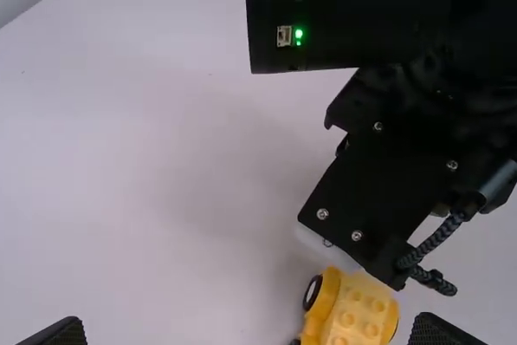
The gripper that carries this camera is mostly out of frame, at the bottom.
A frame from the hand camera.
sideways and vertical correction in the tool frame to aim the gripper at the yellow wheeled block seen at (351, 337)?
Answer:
Right by 0.063m, down by 0.088m.
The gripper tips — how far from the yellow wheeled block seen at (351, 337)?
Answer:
0.136m.
